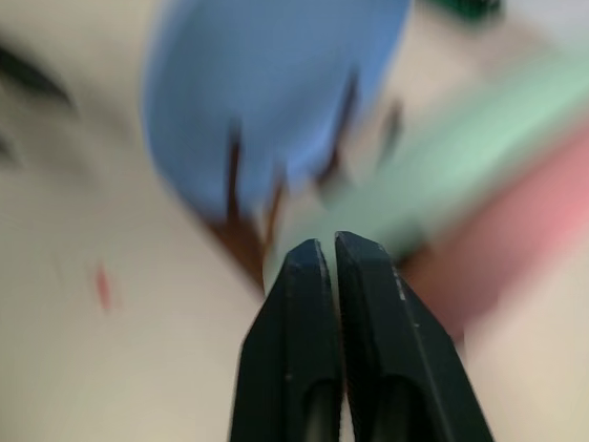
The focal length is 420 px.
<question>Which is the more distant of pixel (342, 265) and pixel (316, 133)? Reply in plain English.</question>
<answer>Pixel (316, 133) is deeper.</answer>
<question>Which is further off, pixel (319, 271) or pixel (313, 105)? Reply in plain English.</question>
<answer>Pixel (313, 105) is the farther one.</answer>
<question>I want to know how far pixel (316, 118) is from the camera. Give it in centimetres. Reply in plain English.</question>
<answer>The camera is 29 centimeters from pixel (316, 118).</answer>
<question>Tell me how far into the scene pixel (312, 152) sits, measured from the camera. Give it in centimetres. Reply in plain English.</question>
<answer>Somewhere near 31 centimeters.</answer>
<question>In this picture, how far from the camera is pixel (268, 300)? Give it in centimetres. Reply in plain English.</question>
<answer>Close to 7 centimeters.</answer>
